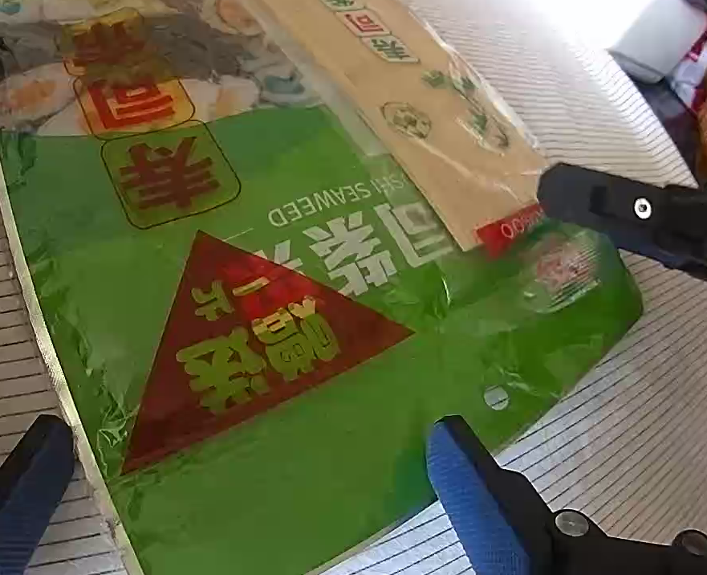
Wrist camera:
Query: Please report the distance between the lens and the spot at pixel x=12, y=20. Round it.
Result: It's about 15 cm away.
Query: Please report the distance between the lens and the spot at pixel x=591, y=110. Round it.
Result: It's about 28 cm away.
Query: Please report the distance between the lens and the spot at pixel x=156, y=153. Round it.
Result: It's about 15 cm away.
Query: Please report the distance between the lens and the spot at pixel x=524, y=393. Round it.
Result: It's about 16 cm away.
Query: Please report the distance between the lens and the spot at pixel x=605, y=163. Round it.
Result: It's about 25 cm away.
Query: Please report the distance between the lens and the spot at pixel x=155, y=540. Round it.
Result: It's about 10 cm away.
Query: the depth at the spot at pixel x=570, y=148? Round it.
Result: Around 24 cm.
